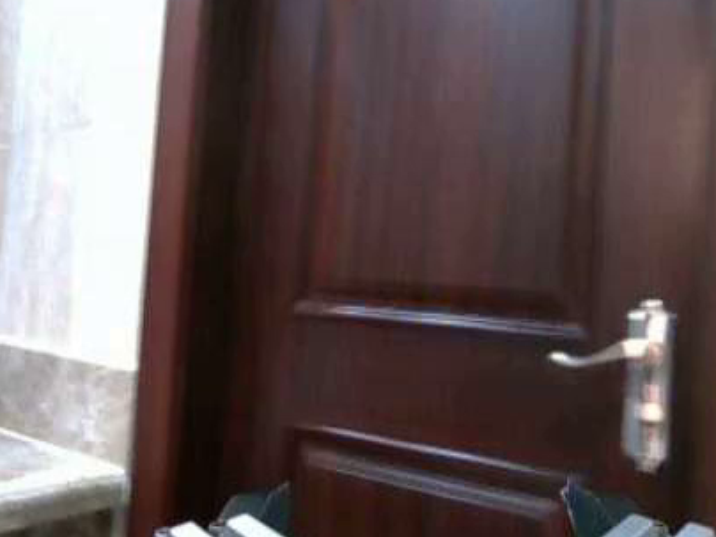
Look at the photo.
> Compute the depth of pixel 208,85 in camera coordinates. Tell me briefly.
The range from the camera to pixel 208,85 is 0.925 m.
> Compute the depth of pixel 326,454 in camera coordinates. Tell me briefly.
The range from the camera to pixel 326,454 is 0.871 m.
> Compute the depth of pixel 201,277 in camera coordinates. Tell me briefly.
The range from the camera to pixel 201,277 is 0.921 m.
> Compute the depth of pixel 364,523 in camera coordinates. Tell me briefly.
The range from the camera to pixel 364,523 is 0.831 m.
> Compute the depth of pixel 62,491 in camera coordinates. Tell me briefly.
The range from the camera to pixel 62,491 is 0.812 m.
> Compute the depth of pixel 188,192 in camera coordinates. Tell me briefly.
The range from the camera to pixel 188,192 is 0.901 m.
